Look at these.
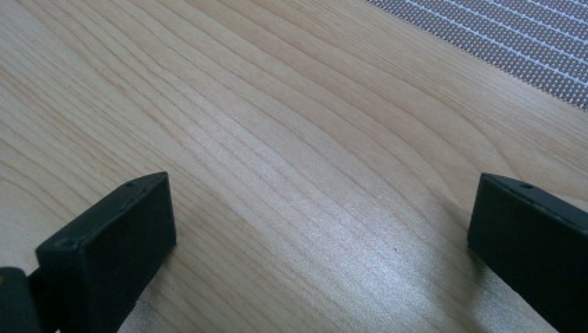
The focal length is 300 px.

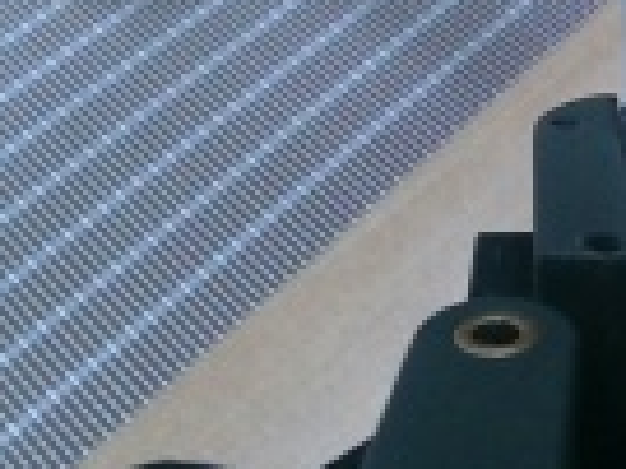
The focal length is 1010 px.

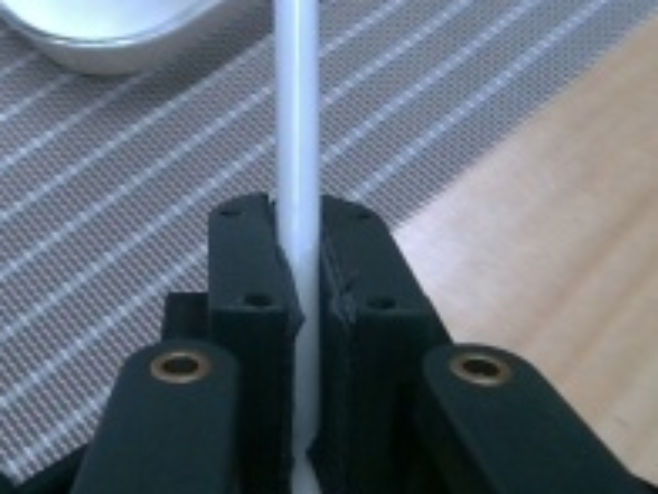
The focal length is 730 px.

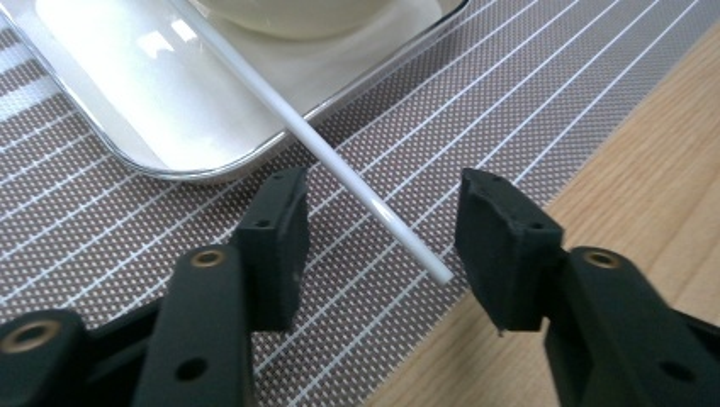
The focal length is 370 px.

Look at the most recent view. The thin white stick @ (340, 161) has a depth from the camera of ten centimetres.
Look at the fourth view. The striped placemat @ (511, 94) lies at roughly fifteen centimetres from the camera.
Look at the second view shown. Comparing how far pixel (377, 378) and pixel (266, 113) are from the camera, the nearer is pixel (377, 378).
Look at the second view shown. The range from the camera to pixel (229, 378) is eighteen centimetres.
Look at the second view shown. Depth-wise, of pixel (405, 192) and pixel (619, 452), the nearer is pixel (619, 452).
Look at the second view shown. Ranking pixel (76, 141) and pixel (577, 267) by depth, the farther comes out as pixel (76, 141).
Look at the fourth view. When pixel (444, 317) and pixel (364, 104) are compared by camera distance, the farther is pixel (364, 104).
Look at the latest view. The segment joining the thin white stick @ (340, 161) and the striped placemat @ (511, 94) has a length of nine centimetres.
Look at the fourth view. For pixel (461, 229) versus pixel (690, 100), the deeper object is pixel (690, 100).
